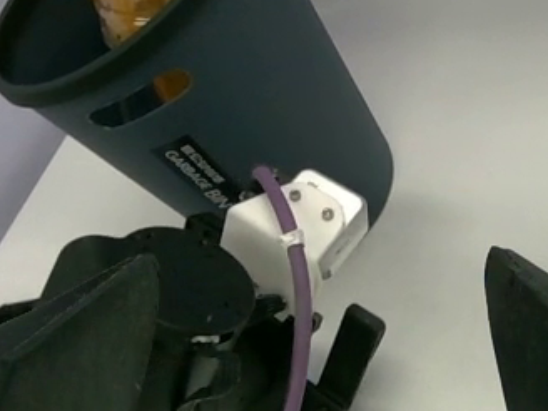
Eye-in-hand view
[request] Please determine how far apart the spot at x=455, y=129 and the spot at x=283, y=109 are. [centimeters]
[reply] About 18 cm, straight-line.
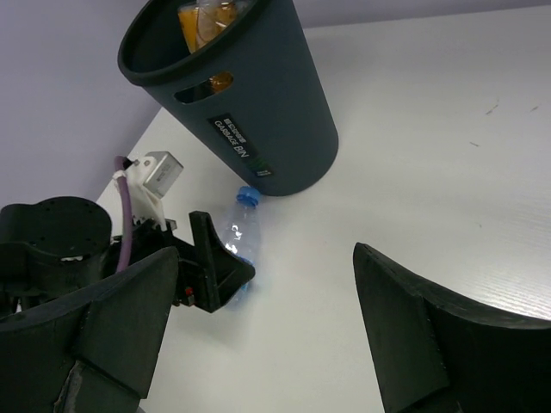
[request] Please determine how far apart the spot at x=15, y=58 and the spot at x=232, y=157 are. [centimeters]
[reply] About 47 cm, straight-line.
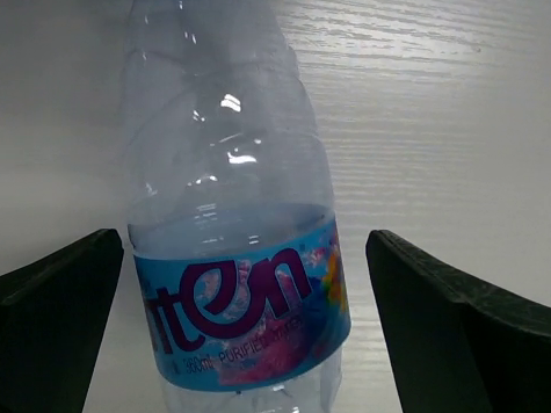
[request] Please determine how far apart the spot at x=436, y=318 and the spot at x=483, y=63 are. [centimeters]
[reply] About 13 cm, straight-line.
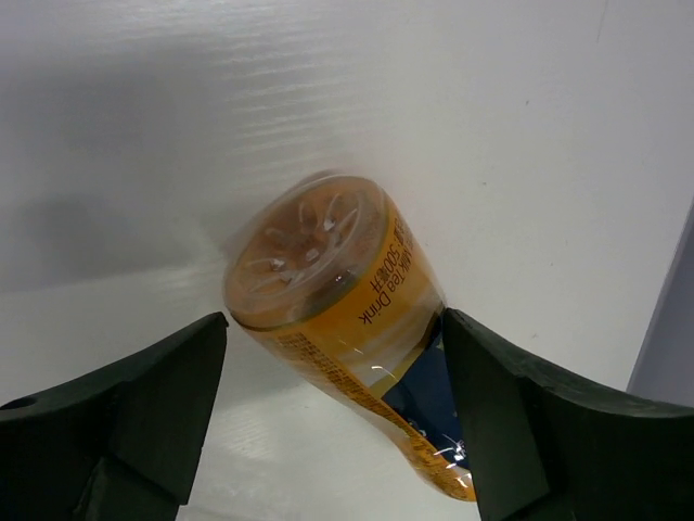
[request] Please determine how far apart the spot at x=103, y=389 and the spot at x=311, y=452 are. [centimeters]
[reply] About 19 cm, straight-line.
